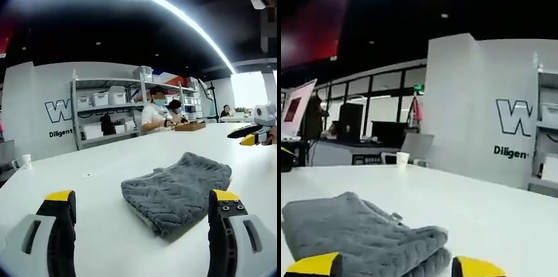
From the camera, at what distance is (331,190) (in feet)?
1.767

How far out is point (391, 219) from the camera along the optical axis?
331mm

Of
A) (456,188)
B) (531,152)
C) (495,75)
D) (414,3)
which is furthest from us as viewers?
(495,75)

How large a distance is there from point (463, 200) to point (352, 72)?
5.169 meters

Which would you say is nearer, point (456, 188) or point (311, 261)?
point (311, 261)

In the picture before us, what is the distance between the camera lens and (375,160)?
8.903ft

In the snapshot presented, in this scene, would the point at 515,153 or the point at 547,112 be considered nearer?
the point at 547,112

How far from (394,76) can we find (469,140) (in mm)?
2561

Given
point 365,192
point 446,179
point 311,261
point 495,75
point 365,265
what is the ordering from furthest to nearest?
1. point 495,75
2. point 446,179
3. point 365,192
4. point 365,265
5. point 311,261

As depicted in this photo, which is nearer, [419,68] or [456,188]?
[456,188]

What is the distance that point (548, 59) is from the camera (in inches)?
90.18

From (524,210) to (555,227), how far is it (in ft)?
0.505

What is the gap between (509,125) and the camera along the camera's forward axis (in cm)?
260.6

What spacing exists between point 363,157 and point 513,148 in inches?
78.14

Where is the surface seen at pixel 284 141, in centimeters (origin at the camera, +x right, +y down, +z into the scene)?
(-49.6, 0.0, 64.8)

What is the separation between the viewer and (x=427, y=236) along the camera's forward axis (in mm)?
248

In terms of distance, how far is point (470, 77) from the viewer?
9.192 ft

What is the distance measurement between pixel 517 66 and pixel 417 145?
1846 mm

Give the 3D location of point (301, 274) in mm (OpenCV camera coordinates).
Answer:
(-51, 60, 65)

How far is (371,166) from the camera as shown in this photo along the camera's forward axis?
107.1 cm

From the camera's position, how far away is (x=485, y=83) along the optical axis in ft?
9.275

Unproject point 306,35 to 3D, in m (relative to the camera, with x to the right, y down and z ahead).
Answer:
(-0.449, -0.455, 0.699)

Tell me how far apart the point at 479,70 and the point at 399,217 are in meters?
2.926
